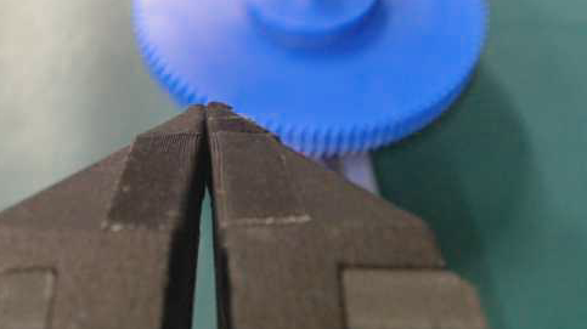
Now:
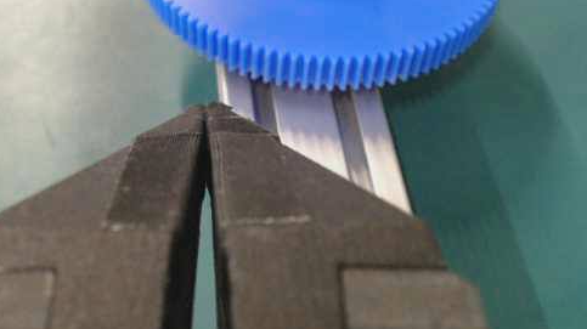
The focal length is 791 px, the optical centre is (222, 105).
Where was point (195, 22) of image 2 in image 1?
[190, 94]
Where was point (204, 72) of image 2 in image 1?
hidden
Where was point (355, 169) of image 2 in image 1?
hidden
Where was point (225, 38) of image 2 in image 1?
hidden
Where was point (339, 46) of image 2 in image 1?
[326, 118]
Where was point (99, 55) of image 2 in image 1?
[99, 107]
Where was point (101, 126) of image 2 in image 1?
hidden
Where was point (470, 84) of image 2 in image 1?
[451, 132]
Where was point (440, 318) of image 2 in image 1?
on the gripper
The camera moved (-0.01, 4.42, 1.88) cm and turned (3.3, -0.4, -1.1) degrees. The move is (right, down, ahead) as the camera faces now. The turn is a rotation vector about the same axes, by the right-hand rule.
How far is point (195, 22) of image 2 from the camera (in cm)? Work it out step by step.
Match in image 1: (190, 94)
Lens distortion: small
Corrected for the turn = (190, 94) rotated by (-3.3, 0.4, 1.1) degrees = (195, 139)
Shift in y = 139 − 22 = 117 px
Pixels from centre = 139 − 105 = 34 px
Depth = (focal length × move down − pixels from centre × move ahead) ÷ shift = (791 × 4.42 − 34 × 1.88) ÷ 117 = (3496.22 − 63.92) ÷ 117 = 3432.3 ÷ 117 = 29.3 cm
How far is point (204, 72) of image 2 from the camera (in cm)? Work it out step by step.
Match in image 1: hidden, so can't triangulate
Estimated depth ≈ 34.9 cm
